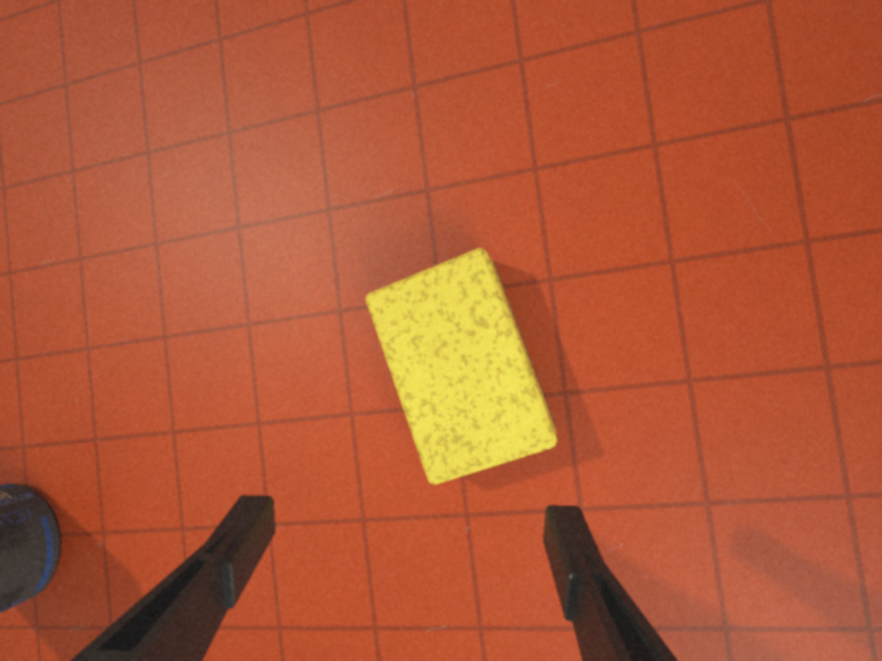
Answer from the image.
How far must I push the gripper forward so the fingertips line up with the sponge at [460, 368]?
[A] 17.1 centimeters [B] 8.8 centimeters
B
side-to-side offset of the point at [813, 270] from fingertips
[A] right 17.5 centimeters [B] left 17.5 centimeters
A
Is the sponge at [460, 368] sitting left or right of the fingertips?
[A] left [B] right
B
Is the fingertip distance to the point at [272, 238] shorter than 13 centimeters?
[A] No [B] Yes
A
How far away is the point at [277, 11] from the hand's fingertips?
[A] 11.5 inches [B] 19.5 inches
A
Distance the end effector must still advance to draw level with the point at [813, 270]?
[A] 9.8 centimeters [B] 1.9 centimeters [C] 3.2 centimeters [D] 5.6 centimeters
A
